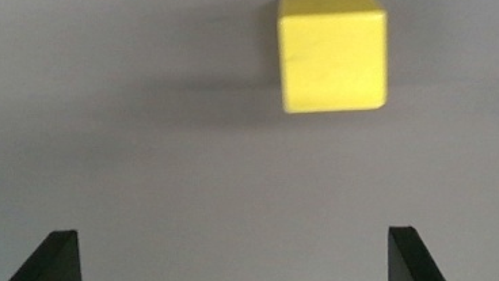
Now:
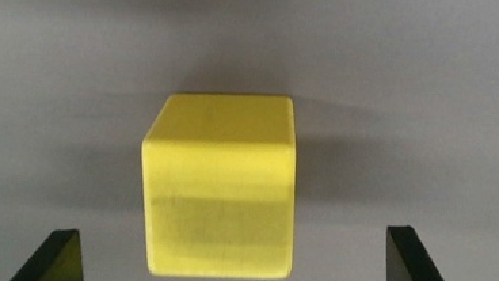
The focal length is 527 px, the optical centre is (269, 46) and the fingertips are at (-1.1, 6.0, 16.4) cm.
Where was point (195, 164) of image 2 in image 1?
[318, 29]
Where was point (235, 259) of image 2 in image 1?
[347, 95]
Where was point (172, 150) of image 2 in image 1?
[301, 21]
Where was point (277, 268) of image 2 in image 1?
[376, 100]
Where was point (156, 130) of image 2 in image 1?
[286, 12]
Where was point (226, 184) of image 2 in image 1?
[340, 41]
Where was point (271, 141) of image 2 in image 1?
[369, 10]
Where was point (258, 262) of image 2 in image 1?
[363, 96]
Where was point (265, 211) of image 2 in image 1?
[367, 58]
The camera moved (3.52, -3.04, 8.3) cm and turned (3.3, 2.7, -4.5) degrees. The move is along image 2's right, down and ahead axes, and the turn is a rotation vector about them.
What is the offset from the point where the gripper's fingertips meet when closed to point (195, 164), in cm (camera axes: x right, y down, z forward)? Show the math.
Same point in image 1: (318, 29)
Lens distortion: small
Without the rotation = (318, 29) rotated by (-3.3, -2.7, 4.5) degrees = (293, 62)
Shift in y = 62 - 164 = -102 px
Pixels from centre = 62 - 46 = 16 px
Depth = (focal length · move down - pixels from centre · move ahead) / shift = (527 · (-3.04) - 16 · 8.3) / (-102) = (-1602.08 - 132.8) / (-102) = -1734.88 / (-102) = 17.0 cm
Right of the camera = (x - centre x) · depth / focal length = (195 - 269) · 17.0 / 527 = -2.4 cm
Down from the camera = (y - centre y) · depth / focal length = (164 - 46) · 17.0 / 527 = 3.8 cm
Offset = (right, down, depth) - fingertips = (-2.4, 3.8, 17.0) - (-1.1, 6.0, 16.4) = (-1.3, -2.2, 0.6) cm
Is that point where the fingertips would close? no
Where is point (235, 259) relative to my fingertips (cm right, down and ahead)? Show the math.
Same point in image 1: (347, 95)
Lens distortion: small
Without the rotation = (347, 95) rotated by (-3.3, -2.7, 4.5) degrees = (317, 130)
Shift in y = 130 - 259 = -129 px
Pixels from centre = 130 - 46 = 84 px
Depth = (focal length · move down - pixels from centre · move ahead) / shift = (527 · (-3.04) - 84 · 8.3) / (-129) = (-1602.08 - 697.2) / (-129) = -2299.28 / (-129) = 17.8 cm
Right of the camera = (x - centre x) · depth / focal length = (235 - 269) · 17.8 / 527 = -1.1 cm
Down from the camera = (y - centre y) · depth / focal length = (259 - 46) · 17.8 / 527 = 7.2 cm
Offset = (right, down, depth) - fingertips = (-1.1, 7.2, 17.8) - (-1.1, 6.0, 16.4) = (0.0, 1.2, 1.4) cm
Is that point where the fingertips would close? maybe
